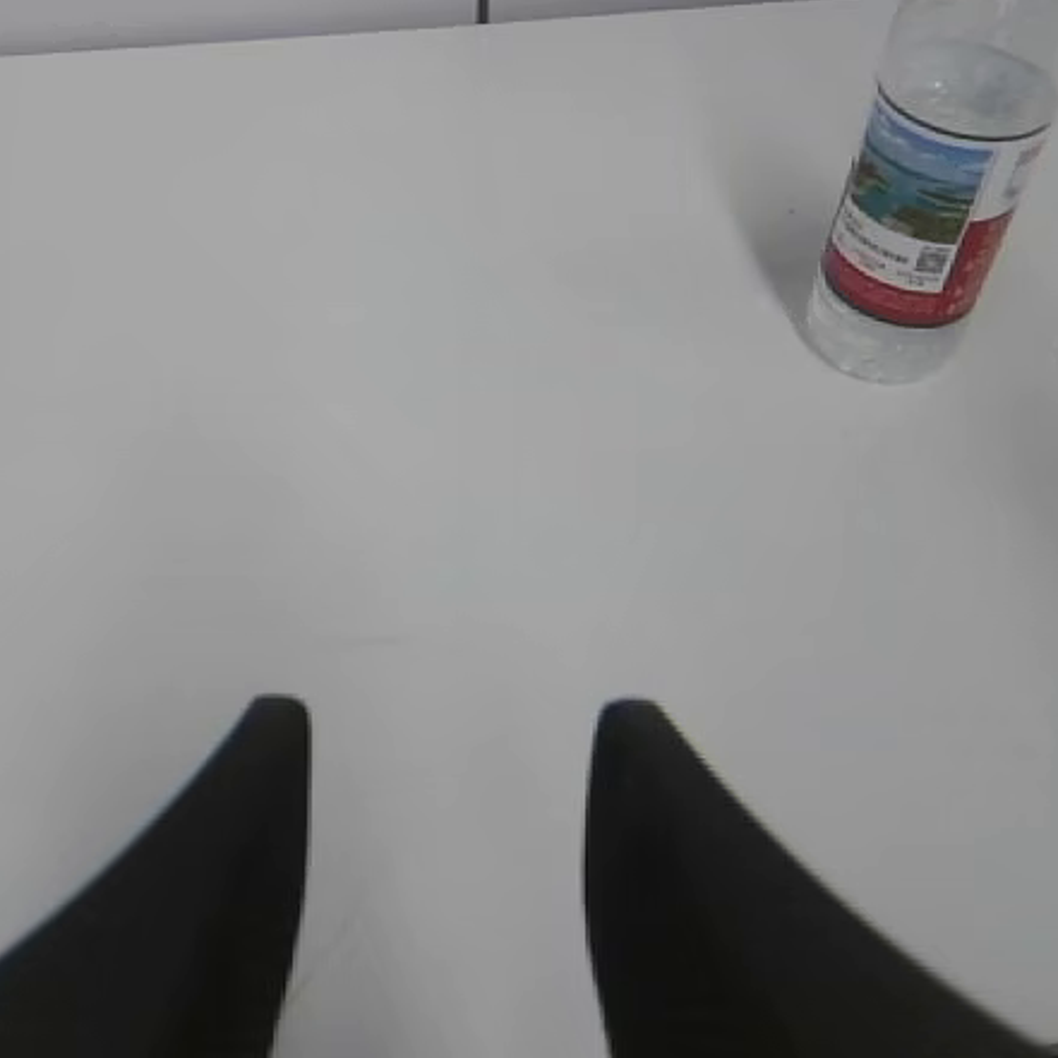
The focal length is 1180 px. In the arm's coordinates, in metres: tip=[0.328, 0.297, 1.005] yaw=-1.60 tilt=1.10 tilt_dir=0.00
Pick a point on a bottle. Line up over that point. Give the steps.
Bottle: pixel (929, 173)
Spot straight below the gripper: below the picture
Error right in the picture: about 0.159 m
Error up in the picture: about 0.291 m
Picture right, in the arm's axes = (cos(yaw), sin(yaw)) = (cos(-1.60), sin(-1.60)) = (-0.029, -1.000)
Picture up, in the arm's axes = (-sin(yaw), cos(yaw)) = (1.000, -0.029)
Move = error right * picture right + error up * picture up = 0.159 * (-0.029, -1.000) + 0.291 * (1.000, -0.029) = (0.286, -0.167) m
Goal = tip + move = (0.328, 0.297) + (0.286, -0.167) = (0.614, 0.130) m
Length of the move = sqrt(0.286^2 + (-0.167)^2) = 0.331 m
Lined up already (within 0.02 m)? 0.331 >= 0.02, so no
